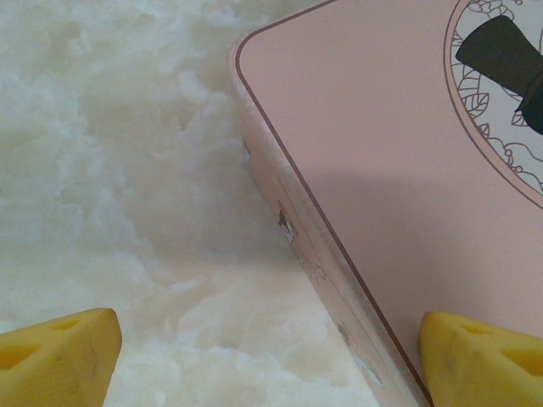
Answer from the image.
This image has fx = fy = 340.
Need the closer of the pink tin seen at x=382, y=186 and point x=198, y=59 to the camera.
The pink tin seen at x=382, y=186 is in front.
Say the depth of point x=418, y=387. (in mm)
93 mm from the camera.
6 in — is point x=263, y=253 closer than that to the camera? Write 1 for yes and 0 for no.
0
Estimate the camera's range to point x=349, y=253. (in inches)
4.0 in from the camera.
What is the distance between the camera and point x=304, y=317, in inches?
Point x=304, y=317 sits about 7.0 in away.
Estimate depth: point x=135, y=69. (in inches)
Somewhere near 8.4 in.
